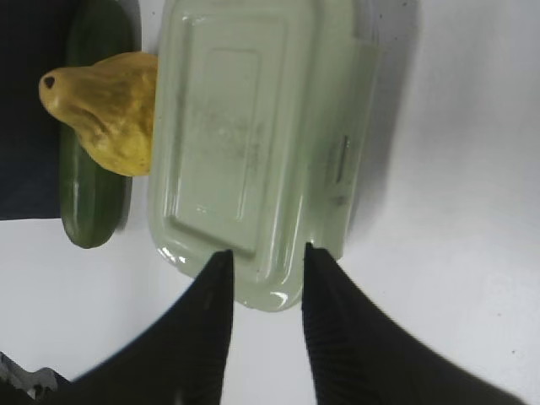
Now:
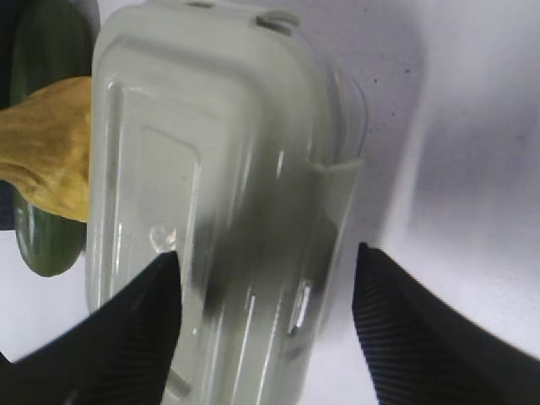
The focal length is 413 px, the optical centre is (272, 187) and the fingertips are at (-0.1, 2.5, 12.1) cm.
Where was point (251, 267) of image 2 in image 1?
[304, 131]
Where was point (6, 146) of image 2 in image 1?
[85, 92]
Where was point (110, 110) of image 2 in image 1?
[183, 41]
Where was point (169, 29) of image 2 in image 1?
out of view
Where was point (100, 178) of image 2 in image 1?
[171, 100]
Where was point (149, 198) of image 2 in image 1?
[220, 104]
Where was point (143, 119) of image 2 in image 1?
[211, 43]
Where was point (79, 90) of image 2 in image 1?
[135, 58]
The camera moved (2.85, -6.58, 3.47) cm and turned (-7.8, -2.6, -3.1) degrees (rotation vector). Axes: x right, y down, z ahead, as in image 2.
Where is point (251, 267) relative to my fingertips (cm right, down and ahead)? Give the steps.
Match in image 1: (304, 131)
Lens distortion: small
Corrected for the turn = (304, 131) rotated by (7.8, 2.6, 3.1) degrees = (329, 74)
Disparity in y = 74 - 267 = -193 px
Pixels from centre = 74 - 187 = -113 px
Depth = (focal length × move down - pixels from centre × move ahead) / disparity = (413 × (-6.58) - (-113) × 3.47) / (-193) = (-2717.54 - (-392.11)) / (-193) = -2325.43 / (-193) = 12.0 cm
Right of the camera = (x - centre x) × depth / focal length = (251 - 272) × 12.0 / 413 = -0.6 cm
Down from the camera = (y - centre y) × depth / focal length = (267 - 187) × 12.0 / 413 = 2.3 cm
From the fingertips = (right, down, depth) - fingertips = (-0.6, 2.3, 12.0) - (-0.1, 2.5, 12.1) = (-0.5, -0.2, -0.1) cm
If I closed now, would that point be between the fingertips? yes
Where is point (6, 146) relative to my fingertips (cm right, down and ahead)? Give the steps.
Match in image 1: (85, 92)
Lens distortion: small
Corrected for the turn = (85, 92) rotated by (7.8, 2.6, 3.1) degrees = (107, 23)
Disparity in y = 23 - 146 = -123 px
Pixels from centre = 23 - 187 = -164 px
Depth = (focal length × move down - pixels from centre × move ahead) / disparity = (413 × (-6.58) - (-164) × 3.47) / (-123) = (-2717.54 - (-569.08)) / (-123) = -2148.46 / (-123) = 17.5 cm
Right of the camera ≈ -11.1 cm
Down from the camera ≈ -1.7 cm
From the fingertips = (right, down, depth) - fingertips = (-11.1, -1.7, 17.5) - (-0.1, 2.5, 12.1) = (-11.0, -4.2, 5.4) cm
If I closed now, would that point be between the fingertips? no
